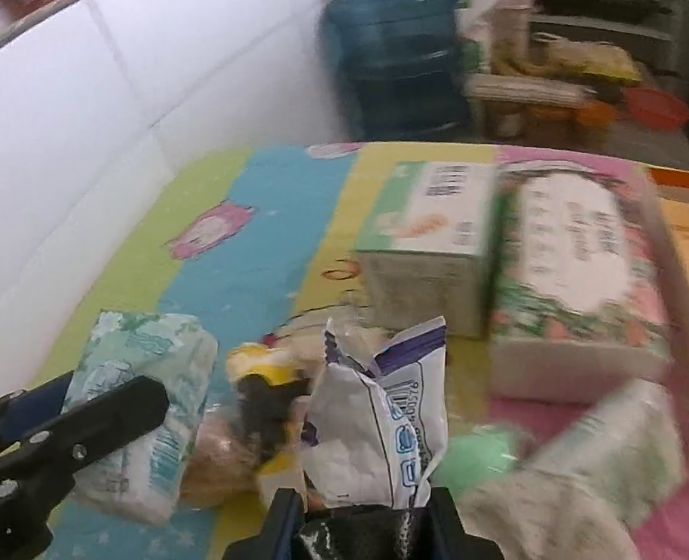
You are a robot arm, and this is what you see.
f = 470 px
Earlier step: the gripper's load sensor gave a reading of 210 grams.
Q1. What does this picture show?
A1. A gripper works over a table with a colourful striped cover, where packets, two boxes and other small items are spread out beside a white tiled wall.

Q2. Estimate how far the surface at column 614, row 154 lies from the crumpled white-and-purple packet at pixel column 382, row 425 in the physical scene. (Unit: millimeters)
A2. 998 mm

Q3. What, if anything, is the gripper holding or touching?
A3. A crumpled white-and-purple packet

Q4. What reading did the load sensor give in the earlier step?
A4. 210 grams

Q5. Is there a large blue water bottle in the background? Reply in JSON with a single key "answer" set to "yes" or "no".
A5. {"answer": "yes"}

